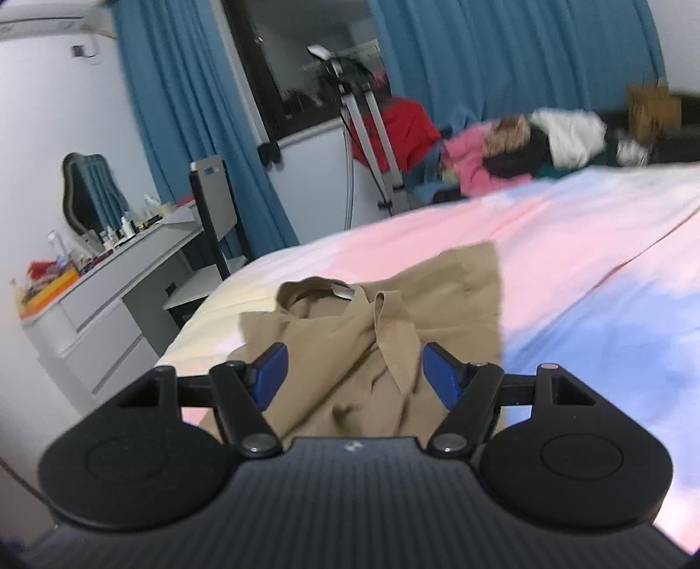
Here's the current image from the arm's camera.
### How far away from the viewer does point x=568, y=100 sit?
I'd say 119.9 cm.

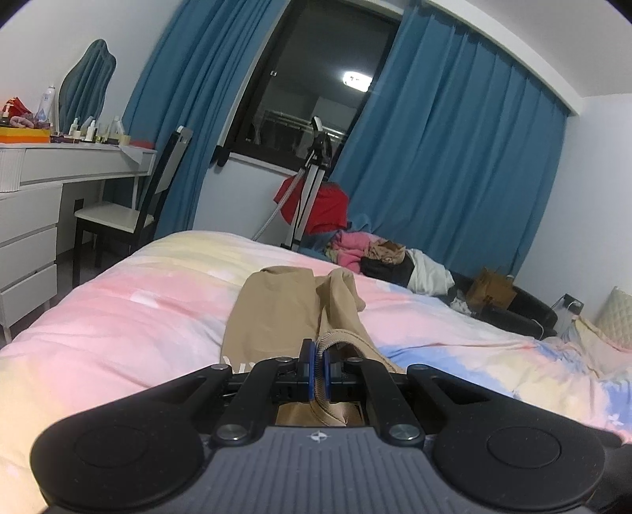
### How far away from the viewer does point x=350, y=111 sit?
I'd say 182.7 cm.

